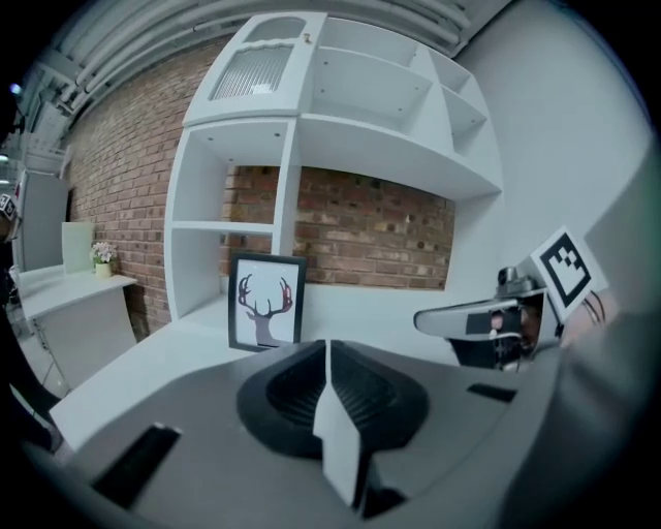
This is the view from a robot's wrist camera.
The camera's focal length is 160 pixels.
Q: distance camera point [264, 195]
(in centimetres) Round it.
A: around 56 cm
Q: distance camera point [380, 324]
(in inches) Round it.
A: around 18 in
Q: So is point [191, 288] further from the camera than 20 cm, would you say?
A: yes
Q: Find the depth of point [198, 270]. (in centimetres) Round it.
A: around 38 cm
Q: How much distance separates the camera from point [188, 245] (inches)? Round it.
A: around 13 in
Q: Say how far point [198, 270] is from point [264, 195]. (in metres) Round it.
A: around 0.37 m
